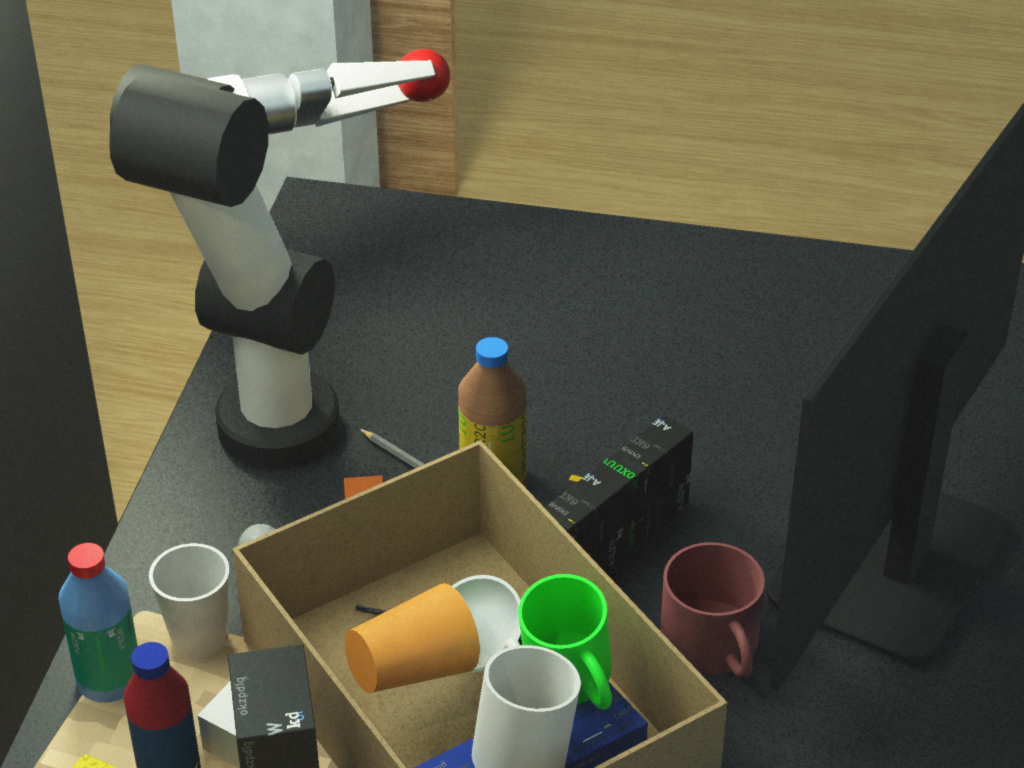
> quick q: the mug at pixel (x=568, y=622) under 1 m from the cam?
no
> What's the depth of the bottle at pixel (x=97, y=625) in this frame? In m, please. Roughly is fine.
roughly 1.8 m
> the depth at the cup at pixel (x=192, y=597)? In m, please. Roughly is fine.
roughly 2.0 m
